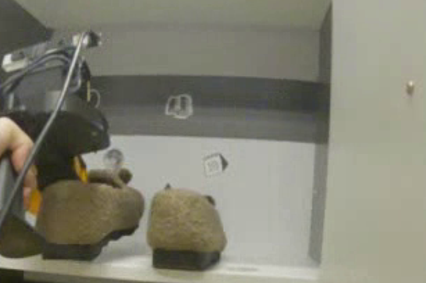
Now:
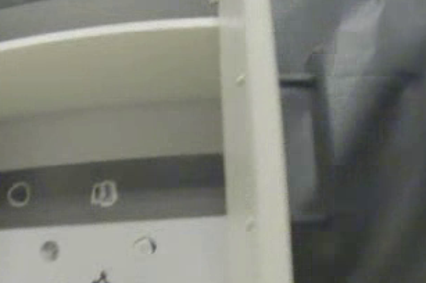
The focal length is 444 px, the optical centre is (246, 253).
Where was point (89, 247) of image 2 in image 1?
[155, 158]
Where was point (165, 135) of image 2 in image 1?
[251, 58]
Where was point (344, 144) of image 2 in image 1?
hidden
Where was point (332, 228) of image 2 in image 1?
hidden
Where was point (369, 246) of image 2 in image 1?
out of view
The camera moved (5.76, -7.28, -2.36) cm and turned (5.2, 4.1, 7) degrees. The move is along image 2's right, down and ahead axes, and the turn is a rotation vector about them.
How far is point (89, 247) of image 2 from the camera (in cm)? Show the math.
In image 1: (155, 158)
Lens distortion: too large to triangulate
Depth by eye ≈ 73.3 cm
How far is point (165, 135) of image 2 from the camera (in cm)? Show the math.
In image 1: (251, 58)
Lens distortion: too large to triangulate
Depth by eye ≈ 73.8 cm
